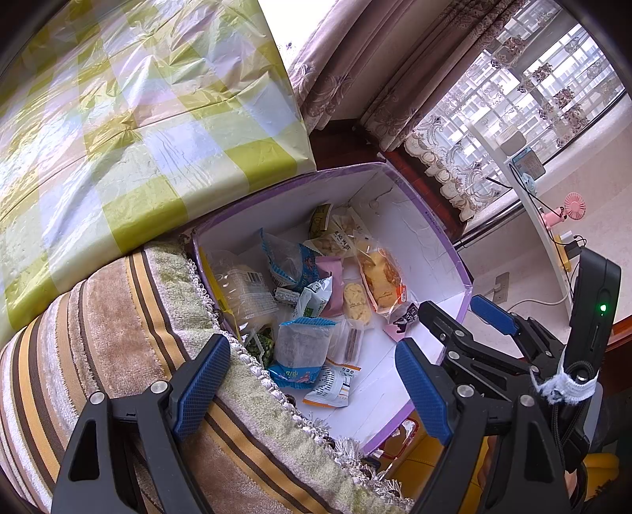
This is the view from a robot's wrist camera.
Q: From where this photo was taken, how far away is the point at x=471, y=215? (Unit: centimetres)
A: It's about 135.0 cm away.
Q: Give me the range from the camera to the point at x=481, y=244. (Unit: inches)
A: Maybe 45.2 in.
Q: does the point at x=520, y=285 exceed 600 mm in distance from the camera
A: yes
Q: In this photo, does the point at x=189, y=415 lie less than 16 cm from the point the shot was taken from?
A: yes
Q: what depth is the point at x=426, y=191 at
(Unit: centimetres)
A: About 153.1 cm from the camera.
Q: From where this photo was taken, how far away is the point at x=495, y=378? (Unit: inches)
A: Somewhere near 3.4 in.
